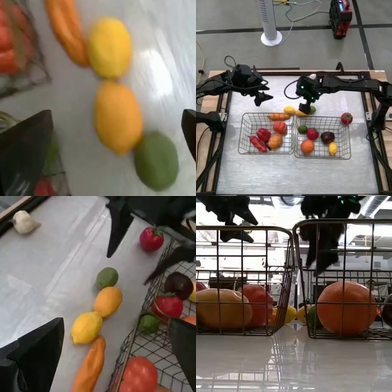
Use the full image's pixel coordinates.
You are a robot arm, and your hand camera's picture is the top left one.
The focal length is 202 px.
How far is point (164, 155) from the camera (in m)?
0.209
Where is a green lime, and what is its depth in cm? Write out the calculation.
Location: (156, 159)
Edge pixels: (134, 163), (178, 159)
Size in the image = sqrt((178 - 134)^2 + (163 - 159)^2) = 44 px
Real size ≈ 4.6 cm
Distance from the camera = focal length * real size / size in the image = 202 * 4.6 / 44 = 21.1 cm
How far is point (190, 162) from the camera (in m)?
0.233
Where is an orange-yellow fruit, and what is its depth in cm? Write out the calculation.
Location: (117, 116)
Edge pixels: (118, 84), (118, 154)
Size in the image = 154 - 84 = 70 px
Real size ≈ 7.4 cm
Distance from the camera = focal length * real size / size in the image = 202 * 7.4 / 70 = 21.4 cm
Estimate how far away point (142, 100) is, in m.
0.248
